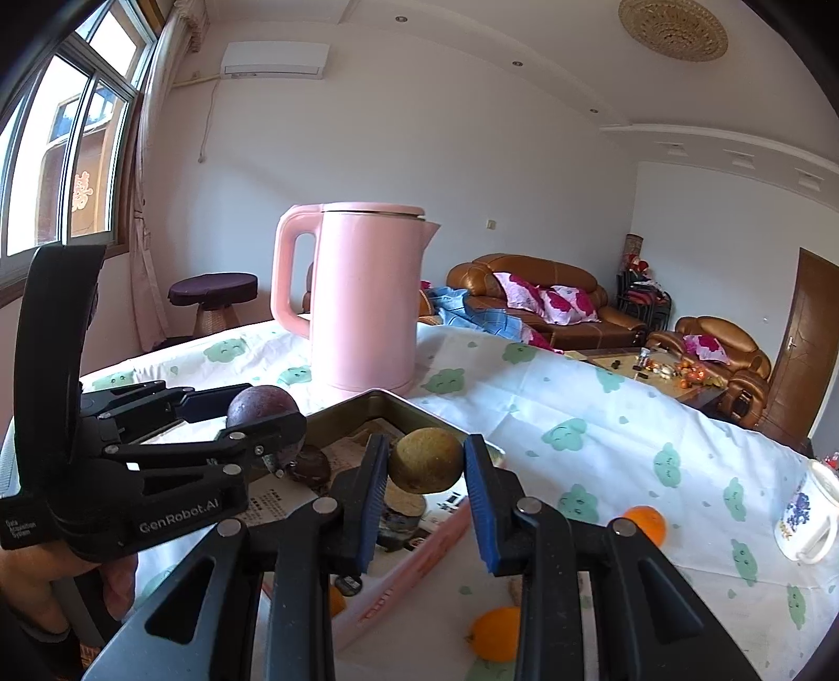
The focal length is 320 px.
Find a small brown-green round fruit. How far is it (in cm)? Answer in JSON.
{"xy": [426, 462], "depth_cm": 11.0}
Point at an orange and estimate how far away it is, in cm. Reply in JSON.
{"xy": [648, 518], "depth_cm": 19.0}
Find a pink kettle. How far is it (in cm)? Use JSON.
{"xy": [368, 246], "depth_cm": 31.9}
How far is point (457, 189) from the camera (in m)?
2.51
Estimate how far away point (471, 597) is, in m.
0.17
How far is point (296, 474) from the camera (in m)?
0.22
